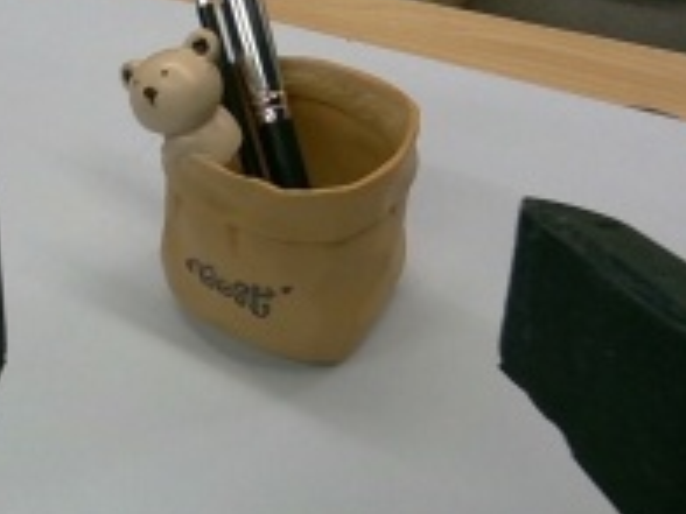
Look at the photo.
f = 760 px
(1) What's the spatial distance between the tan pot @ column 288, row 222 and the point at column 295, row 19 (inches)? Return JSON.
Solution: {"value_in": 11.5}
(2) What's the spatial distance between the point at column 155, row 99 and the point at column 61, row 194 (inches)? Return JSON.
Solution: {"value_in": 5.4}
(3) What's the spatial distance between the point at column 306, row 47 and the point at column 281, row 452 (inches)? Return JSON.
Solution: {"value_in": 9.6}
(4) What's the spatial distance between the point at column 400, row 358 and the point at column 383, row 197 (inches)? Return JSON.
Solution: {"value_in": 2.7}
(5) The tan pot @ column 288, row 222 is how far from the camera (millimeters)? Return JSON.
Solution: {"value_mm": 212}
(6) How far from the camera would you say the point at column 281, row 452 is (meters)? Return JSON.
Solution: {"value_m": 0.236}
